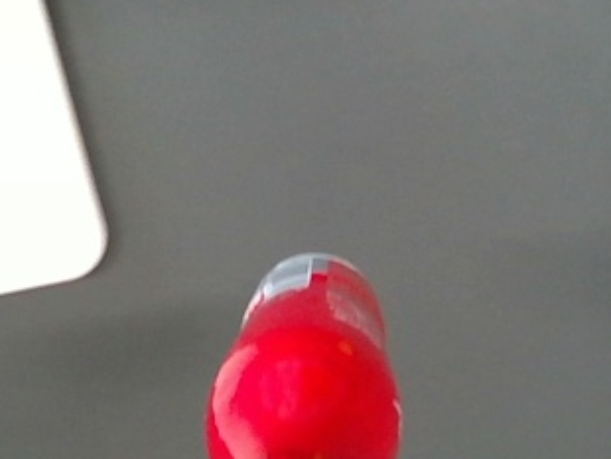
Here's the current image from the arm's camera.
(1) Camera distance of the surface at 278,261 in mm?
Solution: The surface at 278,261 sits 560 millimetres from the camera.
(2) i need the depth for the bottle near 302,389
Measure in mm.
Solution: In this image, the depth of the bottle near 302,389 is roughly 165 millimetres.
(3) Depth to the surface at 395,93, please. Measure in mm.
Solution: The surface at 395,93 has a depth from the camera of 542 millimetres.
